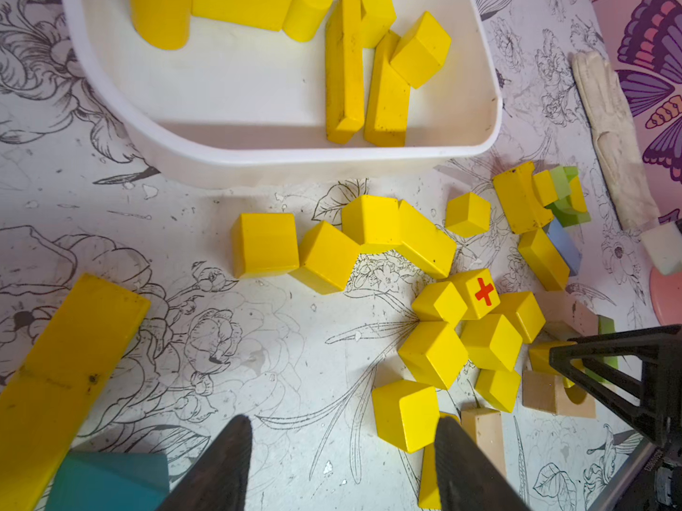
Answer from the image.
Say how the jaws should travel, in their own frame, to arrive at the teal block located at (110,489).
9.4 centimeters left, 4.9 centimeters down and 1.2 centimeters forward to get there.
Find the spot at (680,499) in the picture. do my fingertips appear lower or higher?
In the picture, the fingertips appear higher than the spot at (680,499).
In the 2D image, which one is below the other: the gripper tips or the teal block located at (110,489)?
The teal block located at (110,489) appears below the gripper tips in the 2D image.
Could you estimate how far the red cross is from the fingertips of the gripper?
17.9 centimeters in a straight line.
